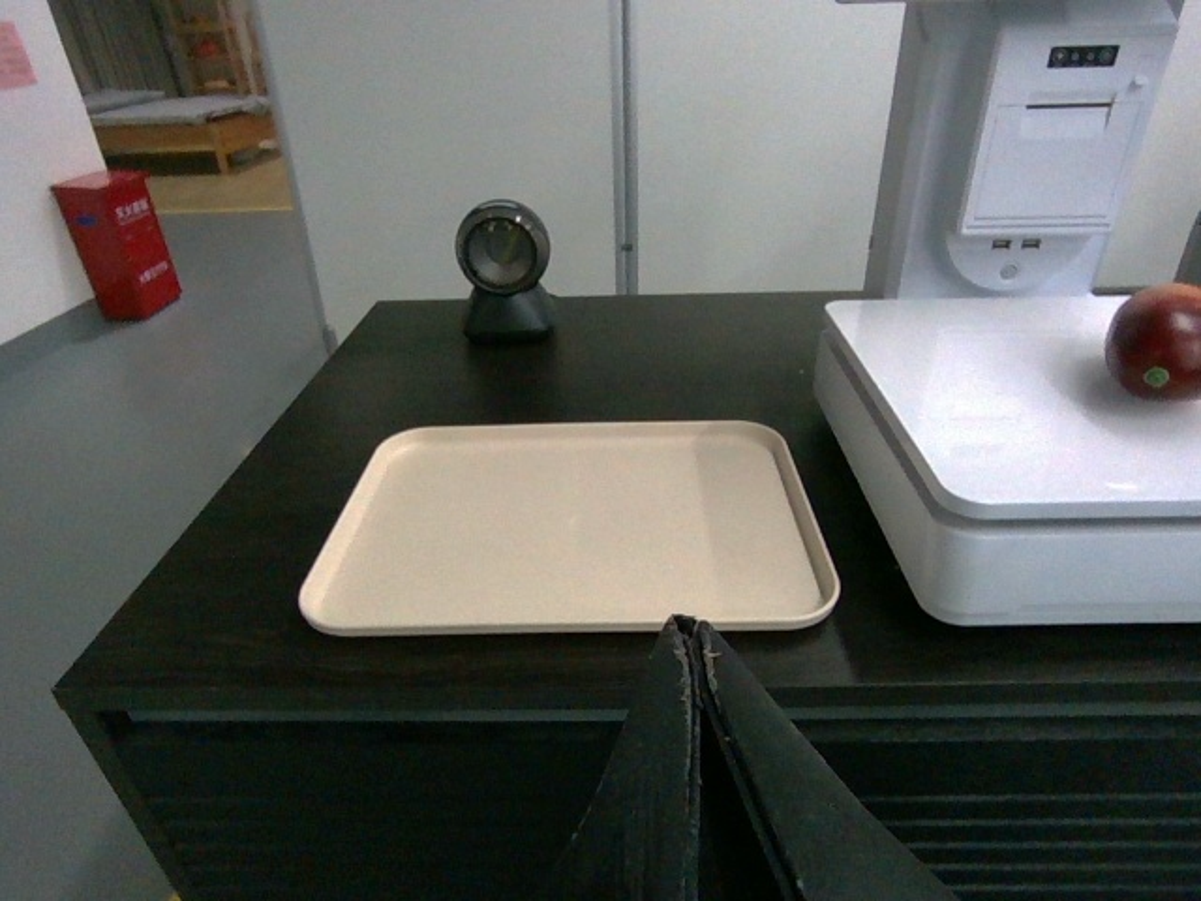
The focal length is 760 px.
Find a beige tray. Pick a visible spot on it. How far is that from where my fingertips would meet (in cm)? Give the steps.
Where the fingertips would meet: pixel (684, 638), depth ~ 10.0 cm
Beige tray: pixel (597, 526), depth ~ 48.9 cm
Ahead = object depth - fingertip depth = 48.9 - 10.0 = 38.9 cm
Right of the fingertips ~ -2.2 cm
Down from the fingertips ~ 1.6 cm
Total distance = sqrt(ahead**2 + right**2 + down**2) = sqrt(38.9**2 + (-2.2)**2 + 1.6**2) = 39.0 cm
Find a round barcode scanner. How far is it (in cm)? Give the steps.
Pixel: (501, 243)
Opposite edges: (500, 199), (508, 342)
Span in pixels = sqrt((508 - 500)**2 + (342 - 199)**2) = 143 px
Real span ~ 13.3 cm
Distance = focal length * real span / span in pixels = 760 * 13.3 / 143 = 70.7 cm
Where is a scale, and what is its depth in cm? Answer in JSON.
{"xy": [1027, 535], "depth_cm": 35.4}
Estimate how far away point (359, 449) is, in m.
0.59
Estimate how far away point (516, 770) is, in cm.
40.2
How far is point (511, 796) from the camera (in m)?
0.41
